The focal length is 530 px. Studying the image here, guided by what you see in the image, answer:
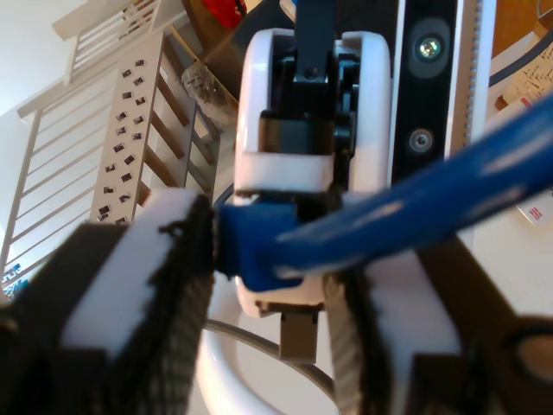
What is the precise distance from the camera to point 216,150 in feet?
11.049

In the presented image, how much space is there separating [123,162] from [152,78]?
0.528m

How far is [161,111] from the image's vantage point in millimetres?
3061

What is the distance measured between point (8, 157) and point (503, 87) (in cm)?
247.2

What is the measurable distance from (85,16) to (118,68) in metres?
0.315

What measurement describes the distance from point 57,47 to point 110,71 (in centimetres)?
34.3

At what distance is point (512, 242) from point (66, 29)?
2520 mm

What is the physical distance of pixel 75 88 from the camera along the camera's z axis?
9.514 ft

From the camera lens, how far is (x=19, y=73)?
2962 mm

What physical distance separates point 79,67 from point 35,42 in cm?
29.1

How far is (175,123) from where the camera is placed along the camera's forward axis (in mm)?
3129

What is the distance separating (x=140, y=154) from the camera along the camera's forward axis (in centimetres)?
267.0

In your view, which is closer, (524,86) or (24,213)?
(524,86)

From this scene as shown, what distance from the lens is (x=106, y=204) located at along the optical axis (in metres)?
2.535

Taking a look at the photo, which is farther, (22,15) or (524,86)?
(22,15)

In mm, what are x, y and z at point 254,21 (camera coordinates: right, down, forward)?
(-86, -558, 1599)

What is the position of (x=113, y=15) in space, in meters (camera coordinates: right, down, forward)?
(-0.935, -1.053, 2.932)

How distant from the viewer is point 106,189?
8.425 ft

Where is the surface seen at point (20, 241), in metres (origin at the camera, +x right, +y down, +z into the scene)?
(-1.297, 0.178, 2.621)

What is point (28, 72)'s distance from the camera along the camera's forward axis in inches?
117.02
